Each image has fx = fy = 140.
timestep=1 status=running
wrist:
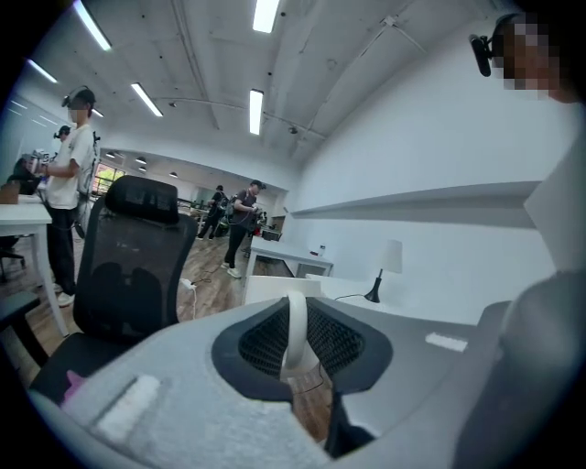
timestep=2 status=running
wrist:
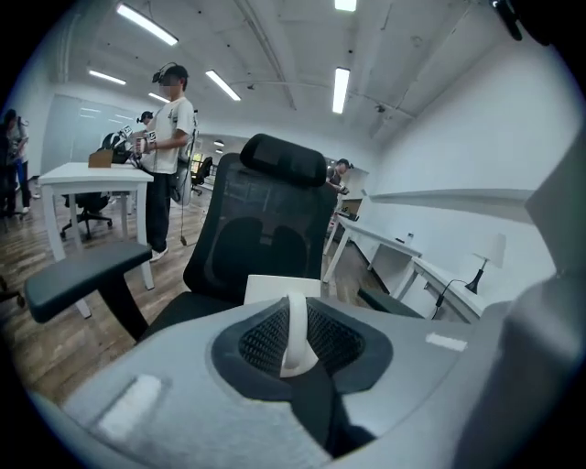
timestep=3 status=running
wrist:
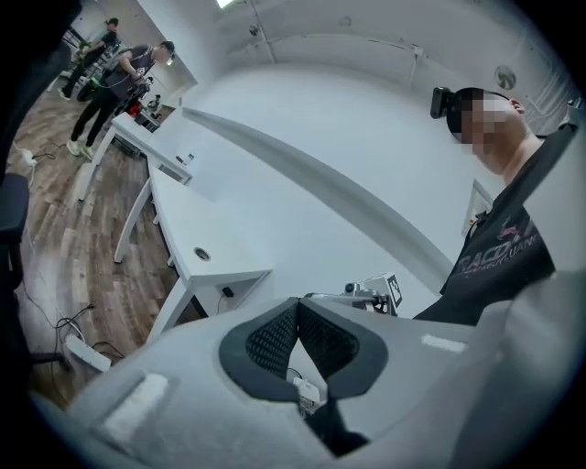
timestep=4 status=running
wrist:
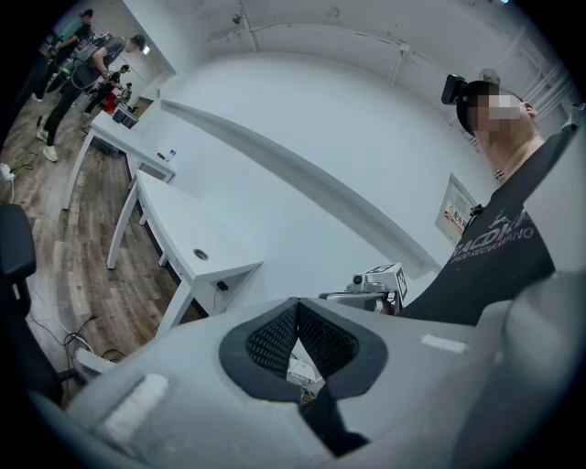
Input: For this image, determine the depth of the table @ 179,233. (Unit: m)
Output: Roughly 0.44 metres.
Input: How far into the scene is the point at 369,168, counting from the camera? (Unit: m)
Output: Roughly 0.77 metres.
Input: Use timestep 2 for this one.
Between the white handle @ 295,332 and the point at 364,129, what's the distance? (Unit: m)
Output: Roughly 4.47 metres.
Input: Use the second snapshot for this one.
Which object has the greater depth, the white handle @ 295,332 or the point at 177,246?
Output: The point at 177,246.
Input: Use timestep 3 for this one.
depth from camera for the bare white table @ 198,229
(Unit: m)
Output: Roughly 0.53 metres.
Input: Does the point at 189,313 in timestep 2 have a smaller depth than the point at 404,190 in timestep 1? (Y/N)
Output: Y.
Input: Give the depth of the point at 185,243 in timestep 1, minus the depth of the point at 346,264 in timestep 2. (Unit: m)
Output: -1.76 metres.
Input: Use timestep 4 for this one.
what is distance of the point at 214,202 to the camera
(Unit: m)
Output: Roughly 1.04 metres.
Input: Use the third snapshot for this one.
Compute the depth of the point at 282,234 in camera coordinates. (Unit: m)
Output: Roughly 0.90 metres.
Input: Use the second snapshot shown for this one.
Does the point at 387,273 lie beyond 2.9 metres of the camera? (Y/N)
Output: N.
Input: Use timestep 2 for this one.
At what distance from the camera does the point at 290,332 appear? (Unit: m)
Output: Roughly 0.10 metres.
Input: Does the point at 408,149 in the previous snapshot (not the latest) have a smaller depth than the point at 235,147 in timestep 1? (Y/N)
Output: Y.
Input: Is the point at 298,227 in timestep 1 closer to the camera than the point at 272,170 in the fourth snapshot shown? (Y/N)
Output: N.
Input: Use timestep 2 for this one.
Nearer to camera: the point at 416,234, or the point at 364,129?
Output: The point at 416,234.
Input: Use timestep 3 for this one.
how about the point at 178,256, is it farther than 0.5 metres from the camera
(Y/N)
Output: N.
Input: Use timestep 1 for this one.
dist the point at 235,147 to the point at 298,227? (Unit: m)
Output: Roughly 2.87 metres.
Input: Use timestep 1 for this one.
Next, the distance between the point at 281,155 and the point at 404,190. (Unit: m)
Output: Roughly 3.83 metres.
